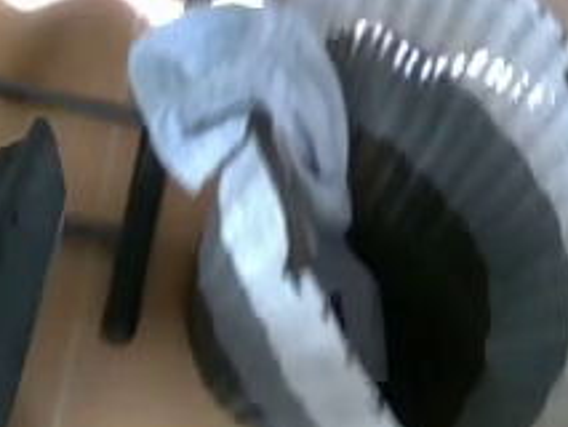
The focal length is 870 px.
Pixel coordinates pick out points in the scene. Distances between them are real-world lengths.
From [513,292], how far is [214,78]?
0.455 m

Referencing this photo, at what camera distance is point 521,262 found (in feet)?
2.926

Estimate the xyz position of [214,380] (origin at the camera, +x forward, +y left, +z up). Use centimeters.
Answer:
(95.5, 7.5, -18.1)

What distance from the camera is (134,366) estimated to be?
3.224ft

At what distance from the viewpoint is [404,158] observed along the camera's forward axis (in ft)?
3.270

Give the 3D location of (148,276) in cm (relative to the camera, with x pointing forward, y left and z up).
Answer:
(101.0, 15.6, -7.1)

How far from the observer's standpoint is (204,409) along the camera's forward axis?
99.1 cm

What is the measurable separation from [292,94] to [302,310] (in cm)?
15.3

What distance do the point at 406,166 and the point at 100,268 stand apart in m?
0.371

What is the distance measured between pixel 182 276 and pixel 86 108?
0.241 metres

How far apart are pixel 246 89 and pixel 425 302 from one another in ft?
1.647

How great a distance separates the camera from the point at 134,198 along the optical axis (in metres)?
1.033

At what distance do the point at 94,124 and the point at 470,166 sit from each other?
0.457 metres

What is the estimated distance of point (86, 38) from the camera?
1.100 m

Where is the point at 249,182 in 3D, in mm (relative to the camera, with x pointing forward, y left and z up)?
(611, 24, 22)

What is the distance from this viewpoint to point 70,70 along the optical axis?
1085 millimetres

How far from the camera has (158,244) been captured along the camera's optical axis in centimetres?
102.4

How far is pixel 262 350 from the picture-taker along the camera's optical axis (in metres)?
0.736
